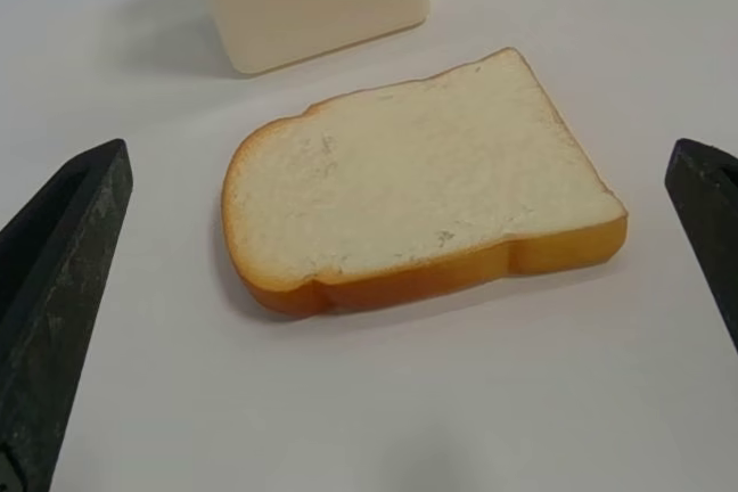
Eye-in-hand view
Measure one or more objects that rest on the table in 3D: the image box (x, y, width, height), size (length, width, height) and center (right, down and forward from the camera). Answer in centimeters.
- bread slice: [222, 49, 406, 266], [12.9, 10.1, 2.2], [1.2, -2.0, 27.9] cm

